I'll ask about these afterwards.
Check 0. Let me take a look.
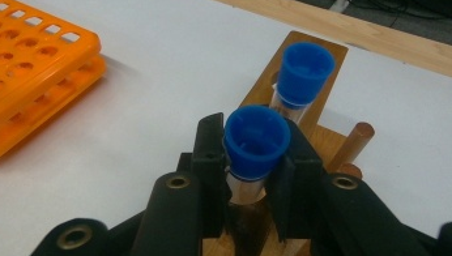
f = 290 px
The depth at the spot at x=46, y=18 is 236 millimeters.
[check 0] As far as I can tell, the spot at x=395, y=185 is 206 millimeters from the camera.
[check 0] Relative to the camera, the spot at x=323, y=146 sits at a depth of 204 millimeters.
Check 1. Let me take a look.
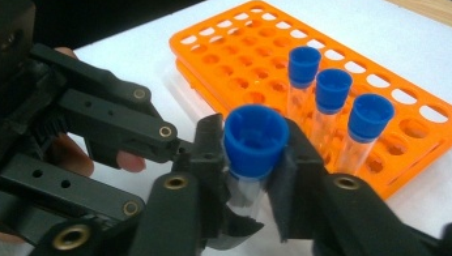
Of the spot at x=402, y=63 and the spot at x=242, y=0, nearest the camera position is the spot at x=402, y=63.
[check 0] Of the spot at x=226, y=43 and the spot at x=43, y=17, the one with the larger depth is the spot at x=226, y=43.
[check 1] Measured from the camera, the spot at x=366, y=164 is 184 millimeters away.
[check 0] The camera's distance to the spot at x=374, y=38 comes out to 356 millimeters.
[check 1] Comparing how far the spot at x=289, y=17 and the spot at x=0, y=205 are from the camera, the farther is the spot at x=289, y=17.
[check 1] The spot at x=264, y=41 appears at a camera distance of 276 millimeters.
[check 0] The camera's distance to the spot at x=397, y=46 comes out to 347 millimeters.
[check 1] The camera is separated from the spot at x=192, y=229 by 53 millimeters.
